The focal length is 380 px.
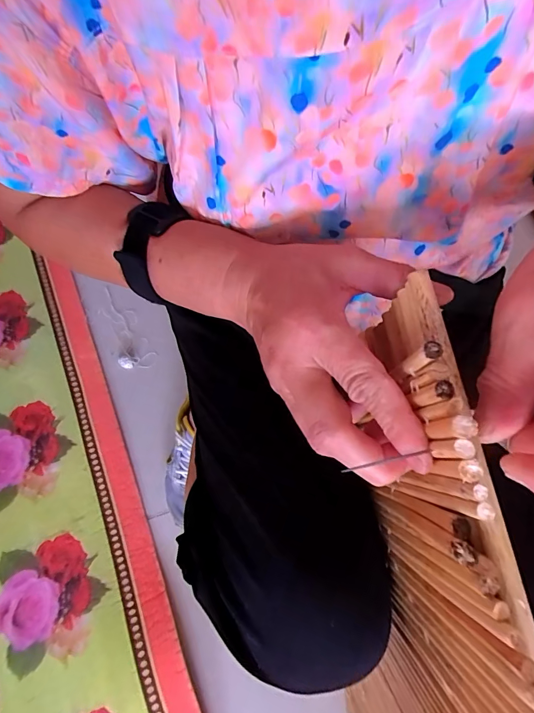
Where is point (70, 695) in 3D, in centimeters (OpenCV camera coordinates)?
(-26.7, 45.8, 52.7)

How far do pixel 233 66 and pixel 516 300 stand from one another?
159 mm

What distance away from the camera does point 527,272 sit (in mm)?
150

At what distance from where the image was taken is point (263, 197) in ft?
0.76

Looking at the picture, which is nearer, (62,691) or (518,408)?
(518,408)

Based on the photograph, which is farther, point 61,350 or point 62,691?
point 61,350

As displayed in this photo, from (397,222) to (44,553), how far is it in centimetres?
65.9

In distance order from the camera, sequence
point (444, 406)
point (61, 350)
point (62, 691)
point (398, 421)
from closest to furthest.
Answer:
point (444, 406) < point (398, 421) < point (62, 691) < point (61, 350)

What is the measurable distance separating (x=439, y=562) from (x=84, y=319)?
70.9 centimetres

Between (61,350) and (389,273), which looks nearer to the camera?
(389,273)

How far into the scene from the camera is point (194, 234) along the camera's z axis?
0.820 feet

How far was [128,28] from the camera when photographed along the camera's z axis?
168mm

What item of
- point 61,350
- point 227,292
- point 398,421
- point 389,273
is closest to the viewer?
point 398,421

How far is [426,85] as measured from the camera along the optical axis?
0.584 ft

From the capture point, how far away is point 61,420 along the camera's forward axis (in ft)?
2.11

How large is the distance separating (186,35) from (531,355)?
0.20 m

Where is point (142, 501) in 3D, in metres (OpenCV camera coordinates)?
(-0.200, 0.230, 0.615)

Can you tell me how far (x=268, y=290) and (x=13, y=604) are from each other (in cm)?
64.3

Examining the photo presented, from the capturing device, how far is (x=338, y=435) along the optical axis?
0.566ft

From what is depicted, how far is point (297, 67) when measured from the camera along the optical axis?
0.16m

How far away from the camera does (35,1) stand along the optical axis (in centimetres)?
17.1

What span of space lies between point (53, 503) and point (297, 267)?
59.8cm

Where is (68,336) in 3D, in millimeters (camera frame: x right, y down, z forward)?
(-365, -38, 693)
